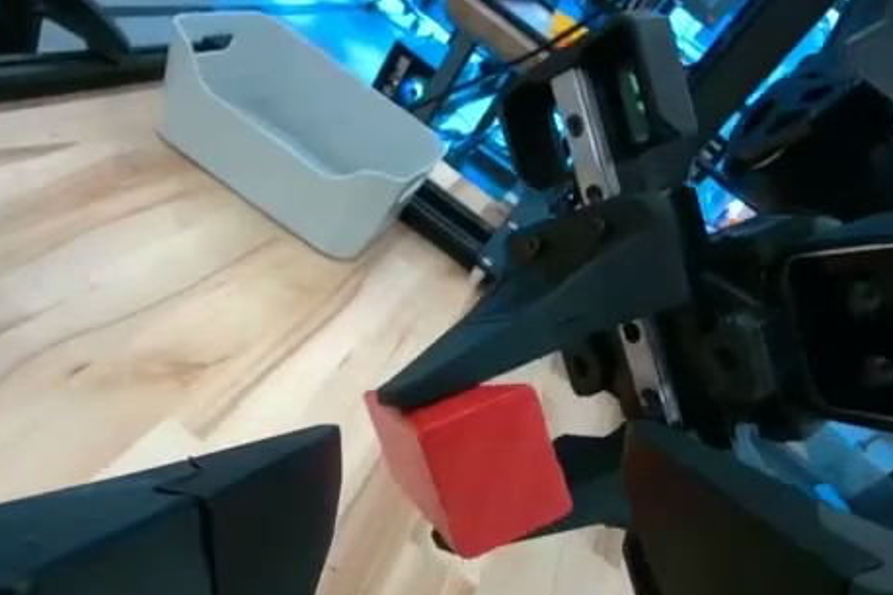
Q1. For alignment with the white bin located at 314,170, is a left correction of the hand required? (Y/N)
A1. Y

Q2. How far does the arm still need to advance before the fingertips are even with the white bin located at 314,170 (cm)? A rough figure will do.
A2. 35 cm

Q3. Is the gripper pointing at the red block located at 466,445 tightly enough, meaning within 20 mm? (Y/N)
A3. Y

